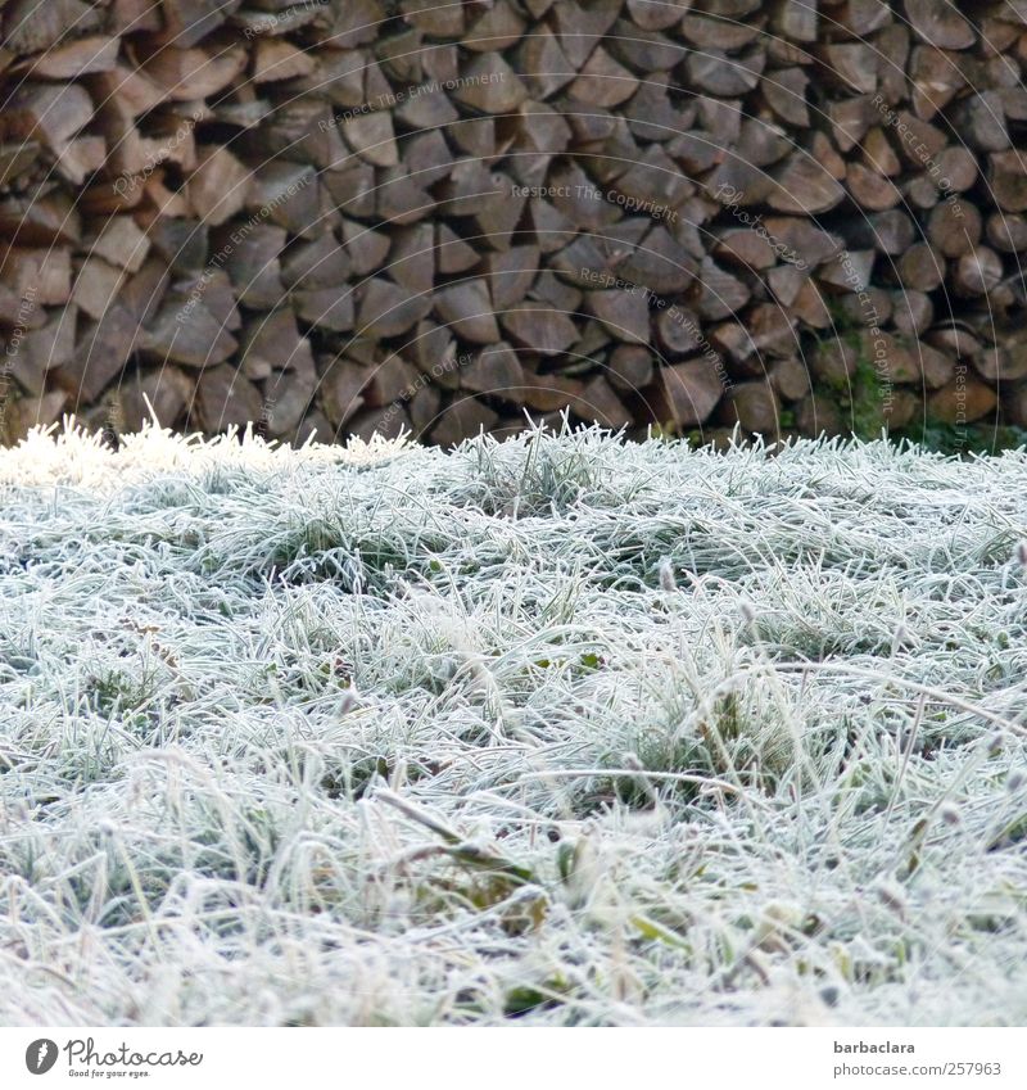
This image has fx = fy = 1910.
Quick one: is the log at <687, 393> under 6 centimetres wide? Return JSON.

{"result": false}

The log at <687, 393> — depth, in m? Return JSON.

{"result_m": 3.312}

